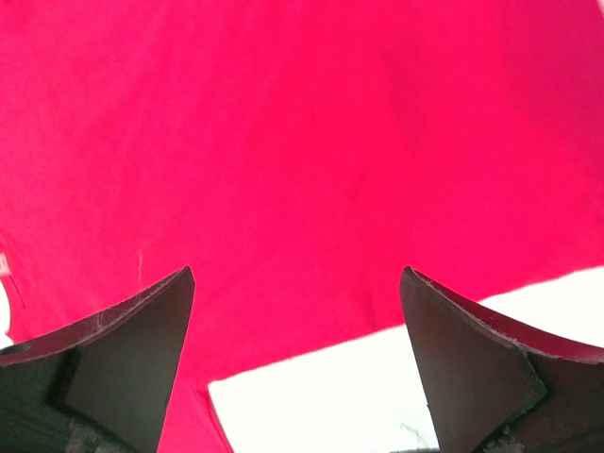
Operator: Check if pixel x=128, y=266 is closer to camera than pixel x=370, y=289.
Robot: no
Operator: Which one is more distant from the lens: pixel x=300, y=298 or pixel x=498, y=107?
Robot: pixel x=300, y=298
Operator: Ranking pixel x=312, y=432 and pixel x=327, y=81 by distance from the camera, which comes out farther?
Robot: pixel x=312, y=432
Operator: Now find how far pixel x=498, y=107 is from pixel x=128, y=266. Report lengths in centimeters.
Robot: 37.0 centimetres
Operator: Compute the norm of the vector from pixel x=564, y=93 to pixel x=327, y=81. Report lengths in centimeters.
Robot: 16.2 centimetres
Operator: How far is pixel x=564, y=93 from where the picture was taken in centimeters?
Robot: 23.9 centimetres
